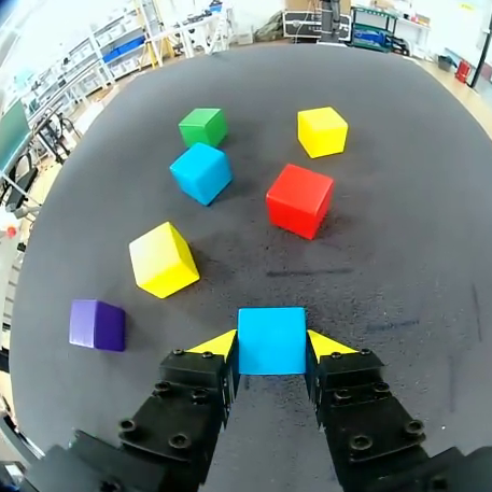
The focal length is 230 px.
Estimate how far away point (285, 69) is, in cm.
26.2
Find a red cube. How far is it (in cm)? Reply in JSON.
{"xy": [300, 200], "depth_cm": 12.3}
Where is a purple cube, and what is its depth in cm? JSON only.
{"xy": [97, 324], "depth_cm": 9.7}
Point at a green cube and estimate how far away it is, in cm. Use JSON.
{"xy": [204, 126], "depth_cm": 16.1}
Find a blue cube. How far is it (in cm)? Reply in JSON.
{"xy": [271, 340], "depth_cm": 9.2}
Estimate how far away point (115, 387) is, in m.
0.11
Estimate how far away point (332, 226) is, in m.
0.15
